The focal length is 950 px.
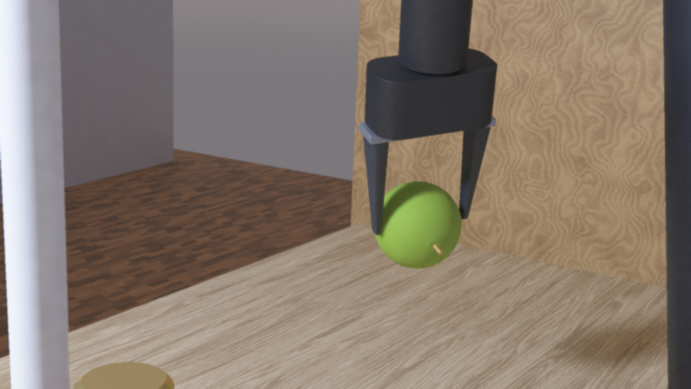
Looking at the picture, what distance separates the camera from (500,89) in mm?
1198

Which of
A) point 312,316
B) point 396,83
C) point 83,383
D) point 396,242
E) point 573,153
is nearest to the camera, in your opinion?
point 83,383

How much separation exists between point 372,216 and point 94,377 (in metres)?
0.25

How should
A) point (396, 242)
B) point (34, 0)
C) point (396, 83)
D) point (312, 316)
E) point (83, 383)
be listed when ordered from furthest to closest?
point (312, 316) > point (396, 242) > point (396, 83) > point (83, 383) > point (34, 0)

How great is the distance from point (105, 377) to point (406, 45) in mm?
284

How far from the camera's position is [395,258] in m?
0.70

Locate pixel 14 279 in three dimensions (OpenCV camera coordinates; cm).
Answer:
(-10.5, 2.7, 30.1)

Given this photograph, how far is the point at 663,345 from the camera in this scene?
94.8cm

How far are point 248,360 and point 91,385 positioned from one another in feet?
1.23

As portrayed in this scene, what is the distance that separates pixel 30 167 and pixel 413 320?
28.68 inches

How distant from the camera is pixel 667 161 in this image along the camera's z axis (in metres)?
0.38

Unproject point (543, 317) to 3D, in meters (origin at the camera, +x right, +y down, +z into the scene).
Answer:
(0.211, 0.131, 1.011)

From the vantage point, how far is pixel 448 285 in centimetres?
110.0

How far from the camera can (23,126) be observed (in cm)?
28.9

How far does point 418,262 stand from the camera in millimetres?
700

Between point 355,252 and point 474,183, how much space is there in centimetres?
52.9

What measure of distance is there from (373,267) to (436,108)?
1.774 ft

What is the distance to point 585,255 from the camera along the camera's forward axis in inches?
46.26

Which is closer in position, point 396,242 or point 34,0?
point 34,0

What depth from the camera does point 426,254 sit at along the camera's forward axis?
694mm

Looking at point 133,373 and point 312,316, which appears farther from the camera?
point 312,316

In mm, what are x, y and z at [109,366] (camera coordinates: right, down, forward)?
(-131, 95, 526)

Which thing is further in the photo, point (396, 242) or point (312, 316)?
point (312, 316)
